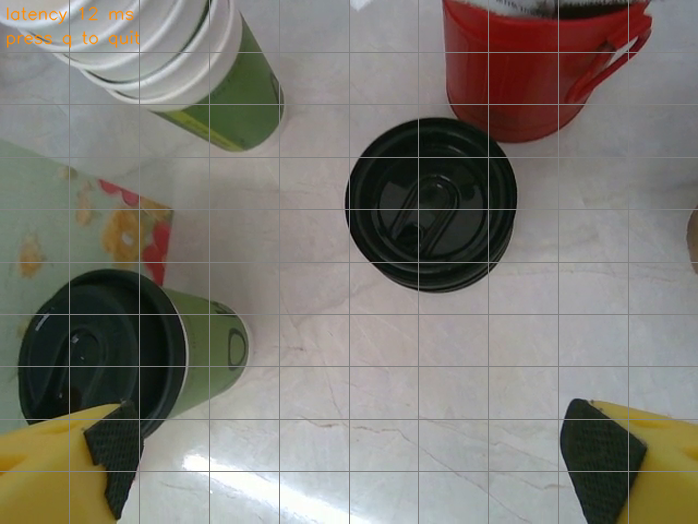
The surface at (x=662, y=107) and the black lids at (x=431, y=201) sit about 16cm from each other.
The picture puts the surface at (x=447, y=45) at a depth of 23cm.
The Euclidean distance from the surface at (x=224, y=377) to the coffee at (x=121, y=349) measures 8cm.
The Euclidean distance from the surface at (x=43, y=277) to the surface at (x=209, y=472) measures 17cm.
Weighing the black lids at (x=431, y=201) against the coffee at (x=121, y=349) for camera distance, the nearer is the coffee.
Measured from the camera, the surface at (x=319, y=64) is 32cm away.
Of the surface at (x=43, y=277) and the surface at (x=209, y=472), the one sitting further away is the surface at (x=209, y=472).
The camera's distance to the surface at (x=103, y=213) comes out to 27cm.
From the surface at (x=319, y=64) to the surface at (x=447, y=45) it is 12cm.
